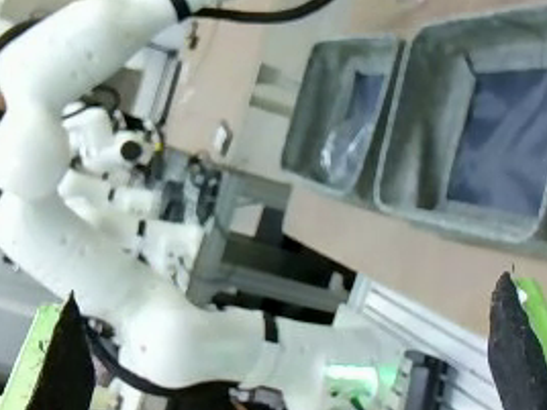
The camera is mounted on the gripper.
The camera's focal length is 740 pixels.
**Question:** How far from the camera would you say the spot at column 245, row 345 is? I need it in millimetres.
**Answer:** 1085

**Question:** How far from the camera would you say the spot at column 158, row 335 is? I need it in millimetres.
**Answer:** 1024

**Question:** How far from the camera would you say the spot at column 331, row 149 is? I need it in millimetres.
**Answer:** 1180

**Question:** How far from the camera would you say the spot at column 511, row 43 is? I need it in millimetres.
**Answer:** 786

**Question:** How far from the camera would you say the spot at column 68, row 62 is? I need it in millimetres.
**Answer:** 940

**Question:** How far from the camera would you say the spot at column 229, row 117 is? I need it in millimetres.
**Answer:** 2092

